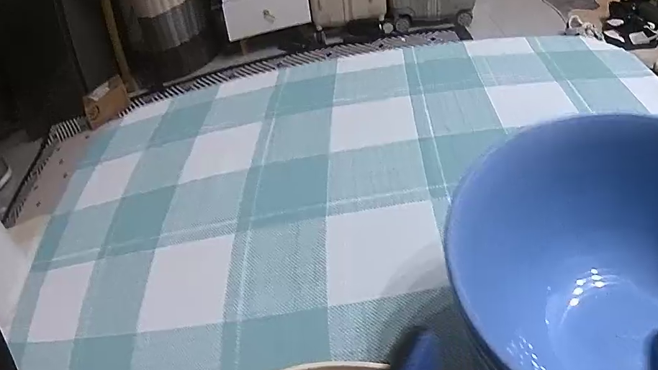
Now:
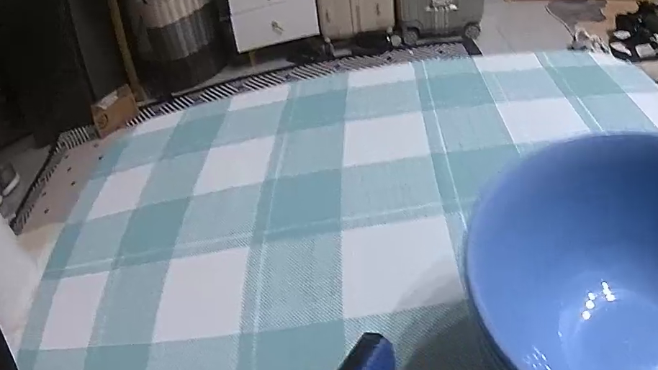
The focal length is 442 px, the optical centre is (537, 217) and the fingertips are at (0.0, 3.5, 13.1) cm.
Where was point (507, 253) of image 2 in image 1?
[494, 237]
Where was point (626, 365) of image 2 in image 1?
[615, 354]
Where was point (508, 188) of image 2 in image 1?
[494, 170]
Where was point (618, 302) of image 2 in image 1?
[607, 289]
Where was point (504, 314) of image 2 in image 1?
[487, 300]
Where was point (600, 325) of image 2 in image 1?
[588, 313]
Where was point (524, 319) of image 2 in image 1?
[509, 306]
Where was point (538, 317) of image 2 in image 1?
[525, 303]
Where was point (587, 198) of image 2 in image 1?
[576, 181]
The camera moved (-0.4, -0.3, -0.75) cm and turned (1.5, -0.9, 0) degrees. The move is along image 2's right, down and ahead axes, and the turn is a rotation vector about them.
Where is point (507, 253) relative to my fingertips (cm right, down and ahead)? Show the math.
In image 1: (494, 237)
Lens distortion: small
With the camera's turn undone = (494, 237) rotated by (-1.5, 0.9, 0) degrees = (501, 249)
Parallax in x = 501 - 507 = -6 px, too small to triangulate
Depth by eye ~ 22.8 cm
Right of the camera = (x - centre x) * depth / focal length = (507 - 537) * 22.8 / 442 = -1.5 cm
Down from the camera = (y - centre y) * depth / focal length = (253 - 217) * 22.8 / 442 = 1.9 cm
Offset = (right, down, depth) - fingertips = (-1.5, 1.9, 22.8) - (0.0, 3.5, 13.1) = (-1.5, -1.6, 9.7) cm
Would closing now pinch that exact spot? no
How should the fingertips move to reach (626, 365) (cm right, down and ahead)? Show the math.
In image 1: (615, 354)
Lens distortion: small
With the camera's turn undone = (615, 354) rotated by (-1.5, 0.9, 0) degrees = (623, 367)
Parallax in x = 623 - 626 = -3 px, too small to triangulate
Depth by eye ~ 24.2 cm
Right of the camera ~ 5.1 cm
Down from the camera ~ 8.6 cm
Offset = (right, down, depth) - fingertips = (5.1, 8.6, 24.2) - (0.0, 3.5, 13.1) = (5.1, 5.1, 11.1) cm
Would closing now pinch that exact spot? no
